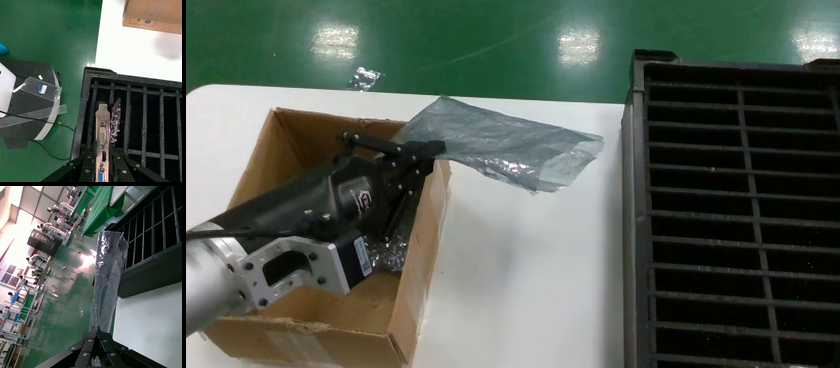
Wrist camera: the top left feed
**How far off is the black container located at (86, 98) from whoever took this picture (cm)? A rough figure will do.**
32

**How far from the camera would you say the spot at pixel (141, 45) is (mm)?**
533

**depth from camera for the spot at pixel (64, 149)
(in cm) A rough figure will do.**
110

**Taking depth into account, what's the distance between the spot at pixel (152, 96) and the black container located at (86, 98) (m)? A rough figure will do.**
0.17

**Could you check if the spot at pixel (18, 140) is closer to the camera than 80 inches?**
Yes

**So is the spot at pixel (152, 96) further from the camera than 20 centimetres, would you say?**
Yes

